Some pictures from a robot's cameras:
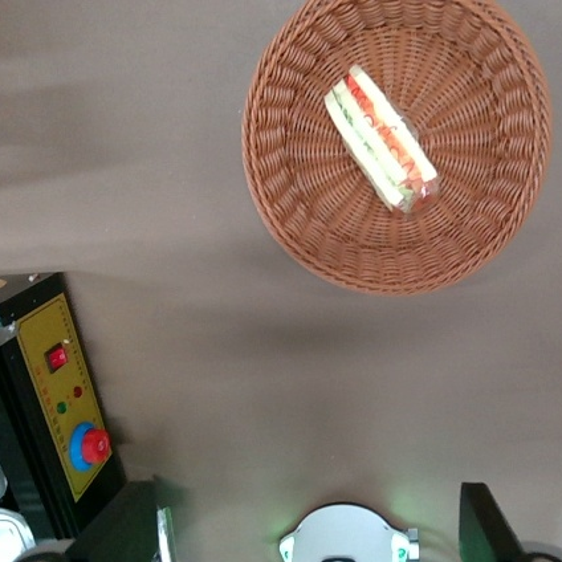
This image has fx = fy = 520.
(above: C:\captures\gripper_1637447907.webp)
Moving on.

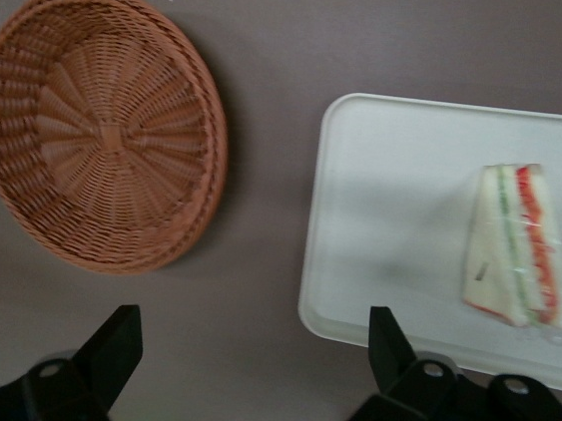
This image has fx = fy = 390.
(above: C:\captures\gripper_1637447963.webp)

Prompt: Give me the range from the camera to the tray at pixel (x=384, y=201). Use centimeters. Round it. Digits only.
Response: 39

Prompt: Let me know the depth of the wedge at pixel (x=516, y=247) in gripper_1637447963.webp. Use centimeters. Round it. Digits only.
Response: 31

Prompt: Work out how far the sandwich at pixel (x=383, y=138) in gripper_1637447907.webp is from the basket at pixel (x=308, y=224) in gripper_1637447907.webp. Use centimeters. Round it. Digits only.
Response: 14

